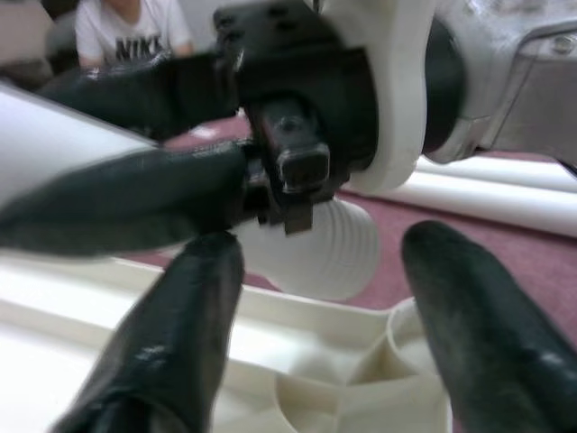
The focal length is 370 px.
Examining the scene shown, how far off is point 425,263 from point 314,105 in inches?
1.89

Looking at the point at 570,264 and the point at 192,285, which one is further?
the point at 570,264

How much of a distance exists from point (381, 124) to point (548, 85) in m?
0.055

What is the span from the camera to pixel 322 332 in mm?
257

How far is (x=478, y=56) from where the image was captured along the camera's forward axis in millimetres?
105

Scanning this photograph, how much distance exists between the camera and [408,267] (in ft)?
0.306

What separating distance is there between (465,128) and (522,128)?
0.069 feet

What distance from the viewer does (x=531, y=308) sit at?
0.062 metres

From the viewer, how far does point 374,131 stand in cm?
10.1

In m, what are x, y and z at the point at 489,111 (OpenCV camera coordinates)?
(0.065, -0.034, 0.115)

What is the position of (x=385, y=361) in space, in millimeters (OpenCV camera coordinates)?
(59, 90, 222)

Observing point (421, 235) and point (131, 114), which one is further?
point (131, 114)

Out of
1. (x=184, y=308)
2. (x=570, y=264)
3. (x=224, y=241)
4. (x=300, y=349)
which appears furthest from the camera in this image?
(x=570, y=264)

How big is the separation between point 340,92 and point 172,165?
0.048 m

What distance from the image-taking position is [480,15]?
10.7cm

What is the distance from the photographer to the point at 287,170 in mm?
86

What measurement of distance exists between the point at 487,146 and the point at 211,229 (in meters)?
0.100

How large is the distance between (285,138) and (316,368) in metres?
0.194

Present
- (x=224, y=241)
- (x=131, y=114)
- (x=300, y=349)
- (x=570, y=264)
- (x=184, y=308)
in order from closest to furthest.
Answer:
(x=184, y=308) < (x=224, y=241) < (x=131, y=114) < (x=300, y=349) < (x=570, y=264)

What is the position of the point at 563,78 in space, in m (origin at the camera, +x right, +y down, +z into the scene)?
(0.080, -0.040, 0.104)

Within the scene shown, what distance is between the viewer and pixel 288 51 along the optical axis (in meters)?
0.091

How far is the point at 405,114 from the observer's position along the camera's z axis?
9.7cm

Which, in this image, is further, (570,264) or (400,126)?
(570,264)
